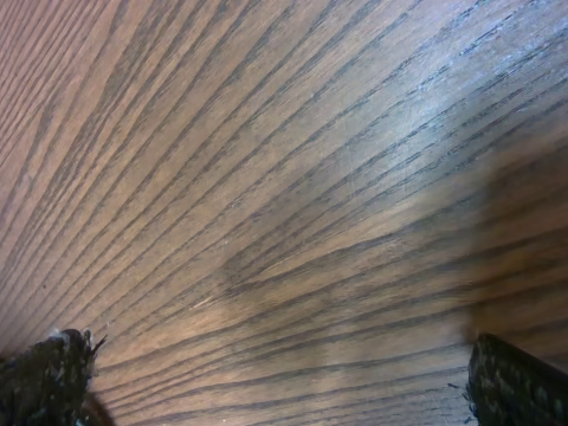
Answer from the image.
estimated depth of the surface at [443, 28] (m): 0.095
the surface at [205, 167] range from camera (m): 0.142
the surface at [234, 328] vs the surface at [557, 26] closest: surface at [557, 26]
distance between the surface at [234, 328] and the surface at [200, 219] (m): 0.044
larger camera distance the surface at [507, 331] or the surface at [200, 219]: surface at [200, 219]
